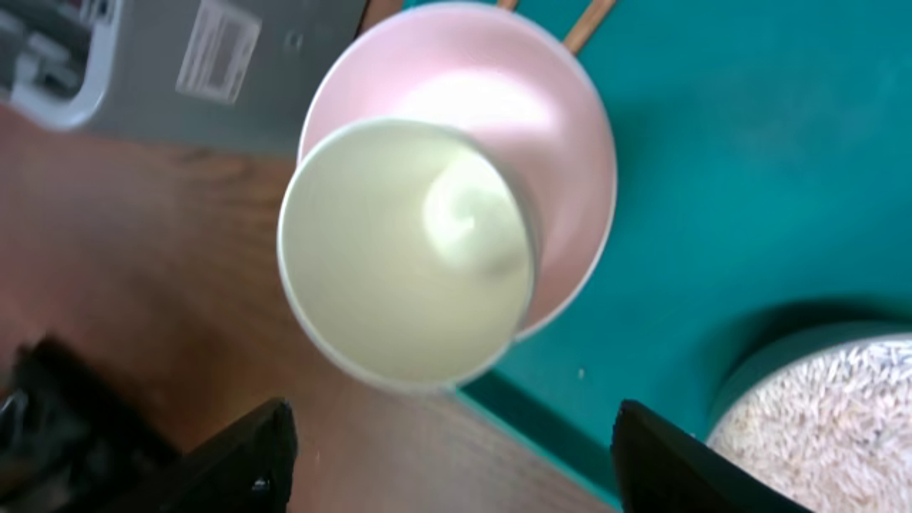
**Question:** I need the offset from my fingertips to the pink bowl at (577, 130) along my own left/right, up/down and forward/back axes.
a: left: 0.039 metres, up: 0.047 metres, forward: 0.076 metres b: right: 0.039 metres, down: 0.047 metres, forward: 0.076 metres c: left: 0.039 metres, down: 0.047 metres, forward: 0.076 metres d: right: 0.039 metres, up: 0.047 metres, forward: 0.076 metres
**Answer:** d

**Question:** How far in front of the end effector tip, along its axis, is the teal tray at (770, 158)?
a: 0.158 metres b: 0.093 metres
**Answer:** b

**Question:** Across and up/down, how far is the teal tray at (770, 158) from where the TCP is pointing?
a: left: 0.114 metres, up: 0.034 metres b: right: 0.114 metres, down: 0.034 metres c: right: 0.114 metres, up: 0.034 metres d: left: 0.114 metres, down: 0.034 metres
**Answer:** c

